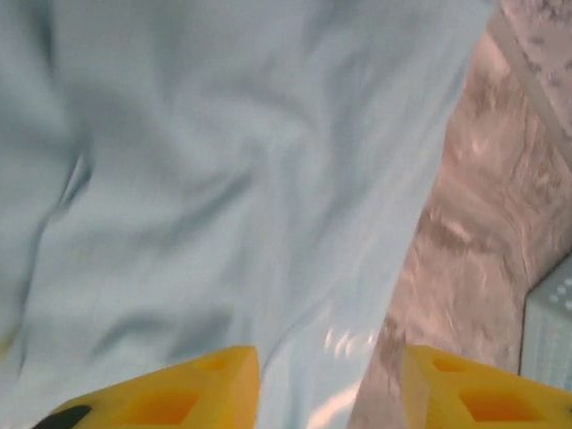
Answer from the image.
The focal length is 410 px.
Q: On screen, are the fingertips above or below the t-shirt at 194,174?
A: below
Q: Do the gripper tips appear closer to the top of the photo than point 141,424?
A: yes
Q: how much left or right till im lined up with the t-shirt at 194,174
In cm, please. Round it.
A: left: 5
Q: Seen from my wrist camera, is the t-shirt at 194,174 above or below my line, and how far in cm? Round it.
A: up: 2
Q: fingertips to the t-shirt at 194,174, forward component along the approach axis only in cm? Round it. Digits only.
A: 8
